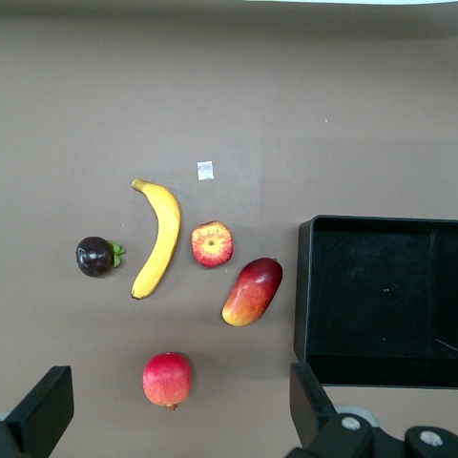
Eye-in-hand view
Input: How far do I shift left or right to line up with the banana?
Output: 0.06 metres left
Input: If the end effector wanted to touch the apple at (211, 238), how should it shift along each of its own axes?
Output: 0.02 metres right; 0.02 metres up; 0.39 metres forward
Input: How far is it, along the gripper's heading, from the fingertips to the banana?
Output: around 0.42 metres
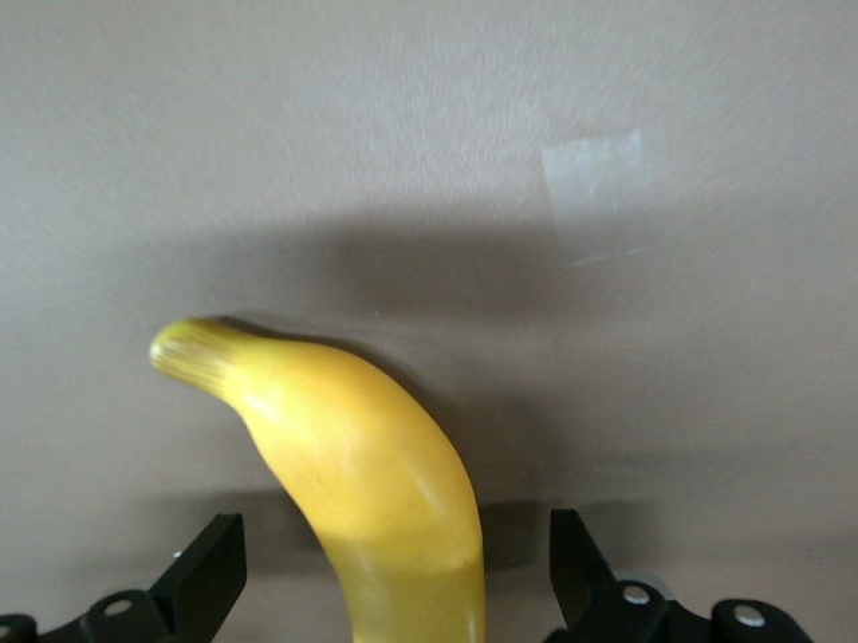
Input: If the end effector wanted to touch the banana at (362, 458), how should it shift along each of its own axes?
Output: 0.01 metres left; 0.04 metres up; 0.04 metres back
